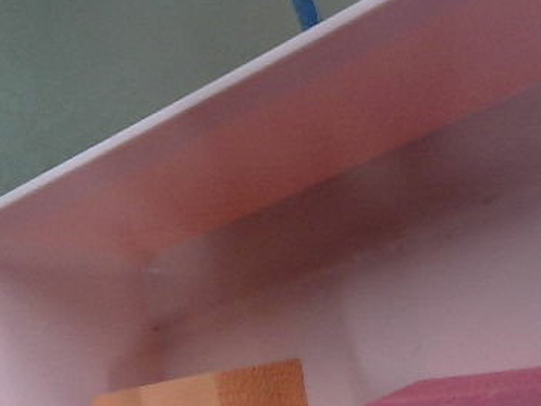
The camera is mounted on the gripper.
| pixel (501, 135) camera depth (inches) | 10.4 |
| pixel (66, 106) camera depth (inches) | 15.3 |
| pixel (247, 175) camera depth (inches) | 11.0 |
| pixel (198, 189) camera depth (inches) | 11.1 |
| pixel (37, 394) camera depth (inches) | 10.8 |
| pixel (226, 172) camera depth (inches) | 10.8 |
